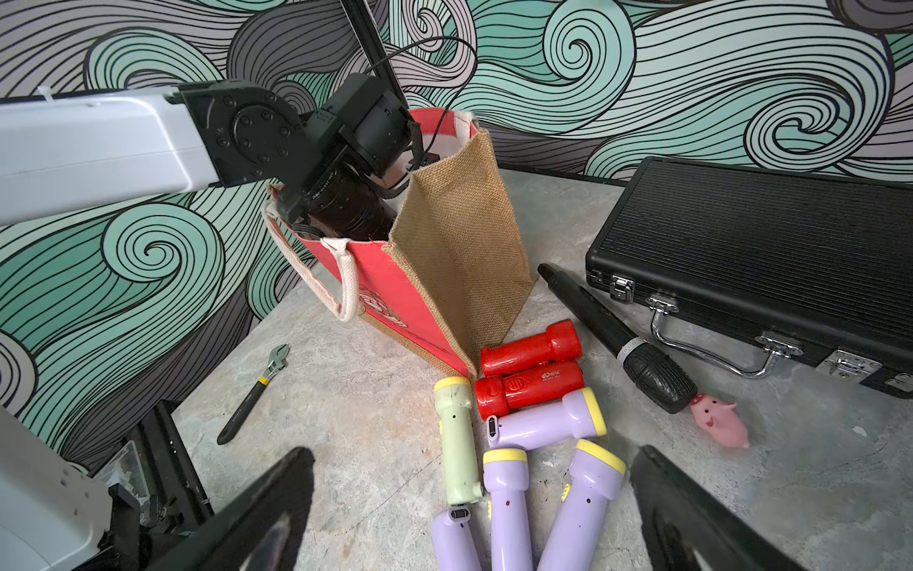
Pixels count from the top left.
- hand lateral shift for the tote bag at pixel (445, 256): left 2.3 centimetres
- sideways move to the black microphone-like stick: right 16.9 centimetres
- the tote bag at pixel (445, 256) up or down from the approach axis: down
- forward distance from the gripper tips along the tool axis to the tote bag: 26.7 centimetres
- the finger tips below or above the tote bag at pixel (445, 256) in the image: below
